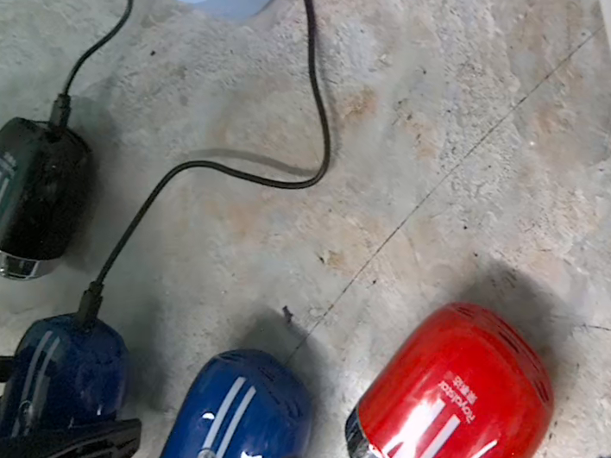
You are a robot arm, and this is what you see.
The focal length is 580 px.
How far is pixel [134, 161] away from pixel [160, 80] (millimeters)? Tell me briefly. Pixel [160, 80] lies at a distance from pixel [134, 161] of about 40 millimeters.
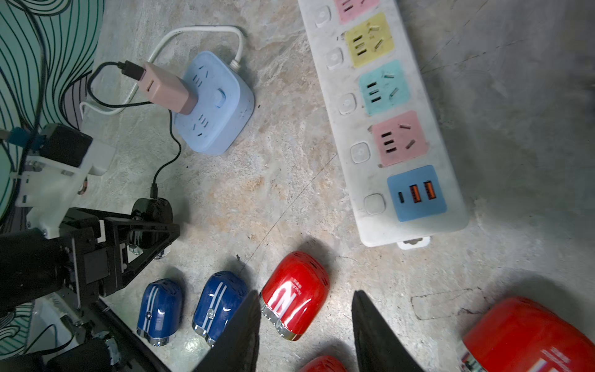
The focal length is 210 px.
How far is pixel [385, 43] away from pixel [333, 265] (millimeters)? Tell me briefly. Pixel [333, 265] lies at a distance from pixel [385, 43] of about 192 millimeters.
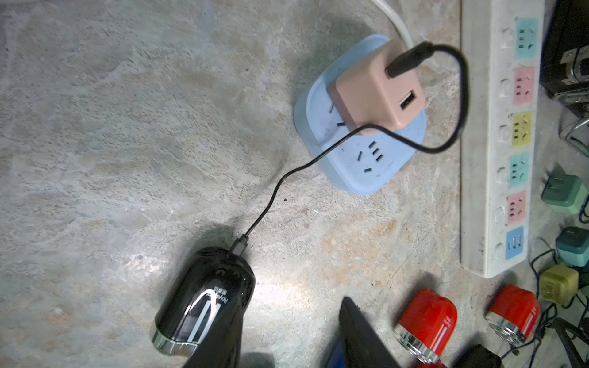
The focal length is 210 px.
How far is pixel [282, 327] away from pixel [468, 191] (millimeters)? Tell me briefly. Pixel [468, 191] lies at a distance from pixel [282, 327] of about 249 millimeters.
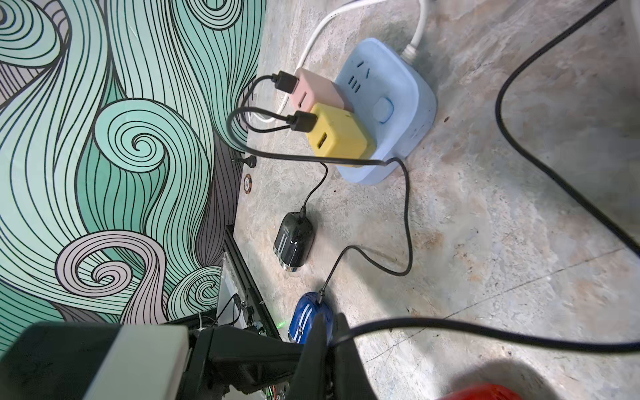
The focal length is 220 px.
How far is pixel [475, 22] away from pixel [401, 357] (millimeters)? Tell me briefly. Pixel [401, 357] lies at a distance from pixel [475, 22] of about 243 millimeters.
